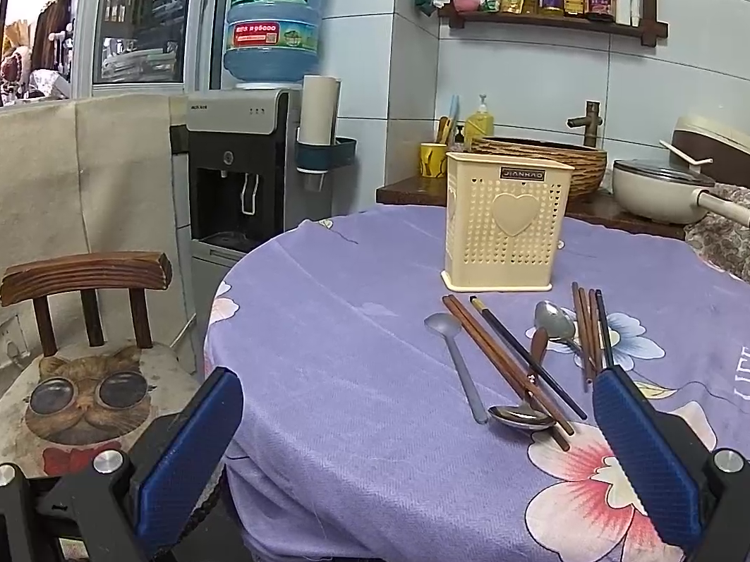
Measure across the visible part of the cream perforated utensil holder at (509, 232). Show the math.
Real size ≈ 13.7 cm
Edges: (446, 221), (560, 226)
Size in the image = √((560 − 446)² + (226 − 221)²) = 114 px
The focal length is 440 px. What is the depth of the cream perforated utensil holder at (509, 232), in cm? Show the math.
Depth = focal length × real size / size in the image = 440 × 13.7 / 114 = 52.9 cm
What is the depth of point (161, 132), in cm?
97.3
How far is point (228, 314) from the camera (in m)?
0.41
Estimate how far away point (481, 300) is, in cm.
48.5
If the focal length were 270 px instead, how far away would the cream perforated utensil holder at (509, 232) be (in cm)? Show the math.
Depth = focal length × real size / size in the image = 270 × 13.7 / 114 = 32.4 cm
